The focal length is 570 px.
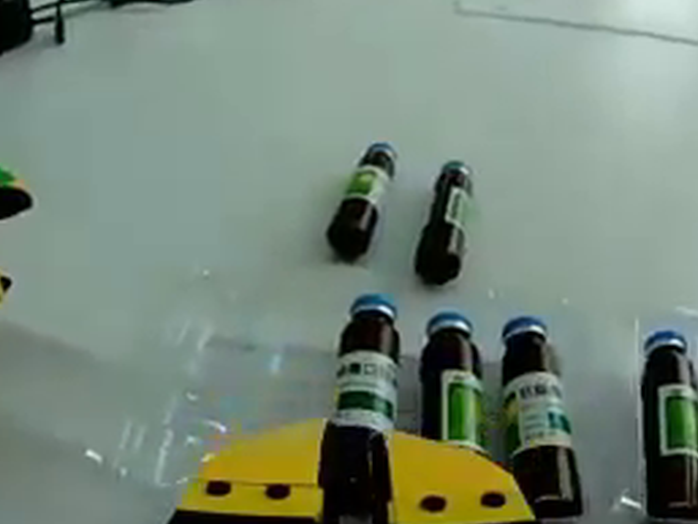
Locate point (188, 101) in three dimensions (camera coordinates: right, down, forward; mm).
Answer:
(-105, -101, 350)

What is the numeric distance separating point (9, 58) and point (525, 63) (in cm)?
45.2

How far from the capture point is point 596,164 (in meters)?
0.284

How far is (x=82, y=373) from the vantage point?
0.183 metres

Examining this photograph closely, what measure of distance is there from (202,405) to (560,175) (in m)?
0.204

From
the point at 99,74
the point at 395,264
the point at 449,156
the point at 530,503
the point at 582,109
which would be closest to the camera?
the point at 530,503

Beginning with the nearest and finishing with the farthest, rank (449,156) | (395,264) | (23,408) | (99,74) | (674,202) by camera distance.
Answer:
(23,408)
(395,264)
(674,202)
(449,156)
(99,74)

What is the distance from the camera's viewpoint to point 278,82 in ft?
1.214

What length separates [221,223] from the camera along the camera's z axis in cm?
25.0

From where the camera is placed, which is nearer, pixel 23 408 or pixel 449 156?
pixel 23 408

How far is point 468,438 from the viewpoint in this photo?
5.62 inches

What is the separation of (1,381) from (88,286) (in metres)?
0.057

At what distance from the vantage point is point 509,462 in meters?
0.147

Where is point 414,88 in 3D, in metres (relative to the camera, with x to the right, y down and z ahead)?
(0.043, -0.114, 0.363)

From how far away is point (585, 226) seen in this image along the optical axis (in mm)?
243

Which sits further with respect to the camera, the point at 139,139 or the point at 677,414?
the point at 139,139

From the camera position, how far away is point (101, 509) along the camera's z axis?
14.5cm

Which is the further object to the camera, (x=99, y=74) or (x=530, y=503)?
(x=99, y=74)

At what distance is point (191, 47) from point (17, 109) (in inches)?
6.05

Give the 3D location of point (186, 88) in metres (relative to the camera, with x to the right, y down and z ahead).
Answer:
(-0.113, -0.115, 0.368)

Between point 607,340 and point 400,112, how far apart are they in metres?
0.194

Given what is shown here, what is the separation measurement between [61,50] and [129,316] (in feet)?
1.169

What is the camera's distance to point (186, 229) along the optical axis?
0.809ft
